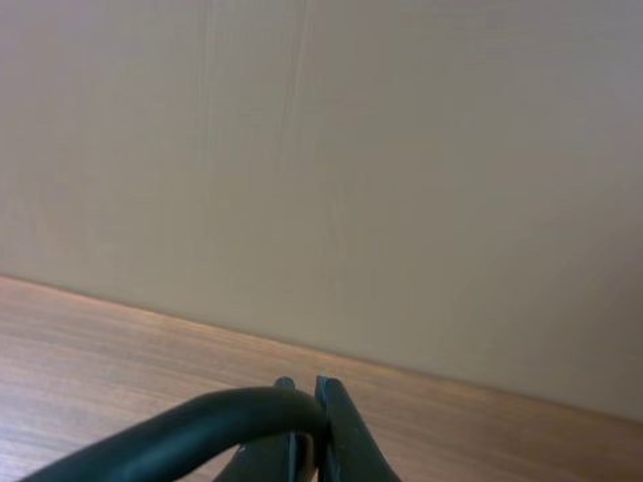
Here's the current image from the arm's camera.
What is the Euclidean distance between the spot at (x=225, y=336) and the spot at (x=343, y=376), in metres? 0.181 m.
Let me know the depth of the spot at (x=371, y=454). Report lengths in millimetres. 62 mm.
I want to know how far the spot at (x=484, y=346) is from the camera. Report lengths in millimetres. 595 mm.
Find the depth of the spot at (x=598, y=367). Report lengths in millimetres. 582 mm.
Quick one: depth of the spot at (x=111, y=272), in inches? 25.1 in.
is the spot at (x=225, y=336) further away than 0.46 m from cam Yes.
